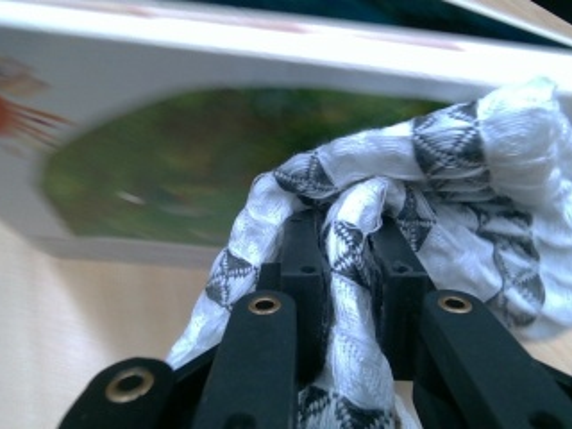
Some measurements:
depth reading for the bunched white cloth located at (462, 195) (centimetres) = 9.4
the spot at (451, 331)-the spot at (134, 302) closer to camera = spot at (451, 331)
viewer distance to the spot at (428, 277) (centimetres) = 7.3
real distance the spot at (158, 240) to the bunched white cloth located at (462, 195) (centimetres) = 12.6
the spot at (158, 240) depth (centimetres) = 17.1
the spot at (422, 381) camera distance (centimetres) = 6.9
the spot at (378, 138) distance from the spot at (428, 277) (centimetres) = 3.3
